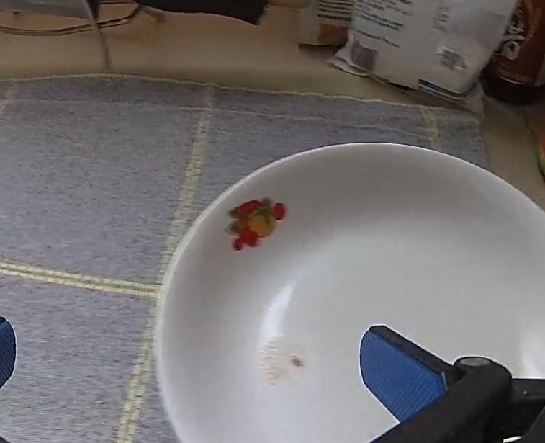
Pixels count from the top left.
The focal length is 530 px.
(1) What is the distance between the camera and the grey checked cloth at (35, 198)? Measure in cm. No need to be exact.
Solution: 28 cm
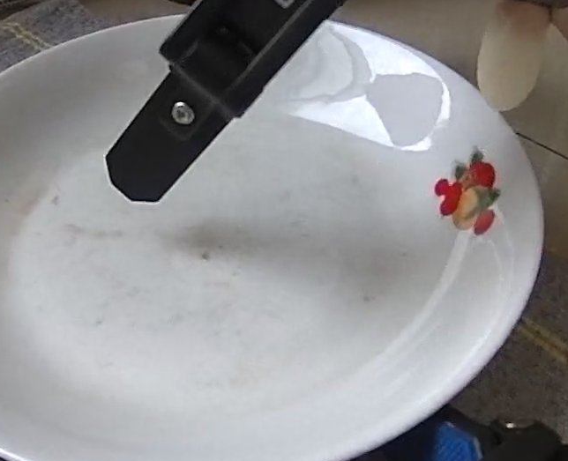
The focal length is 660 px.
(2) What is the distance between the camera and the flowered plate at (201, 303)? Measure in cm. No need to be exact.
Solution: 16 cm
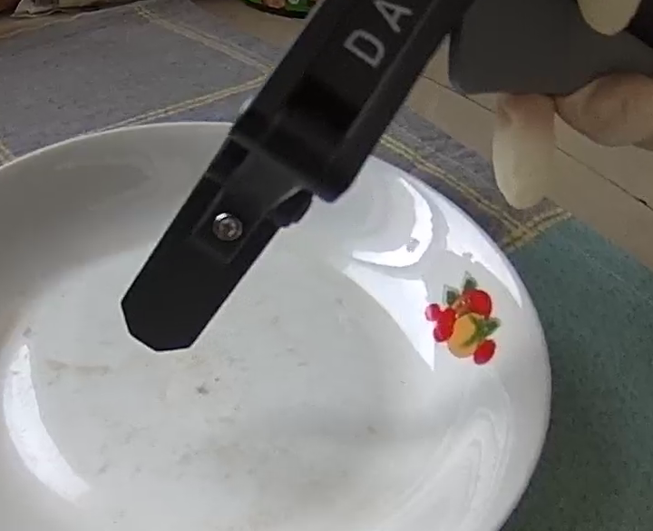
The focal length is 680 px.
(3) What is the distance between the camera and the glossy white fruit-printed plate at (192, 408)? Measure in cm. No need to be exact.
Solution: 17 cm
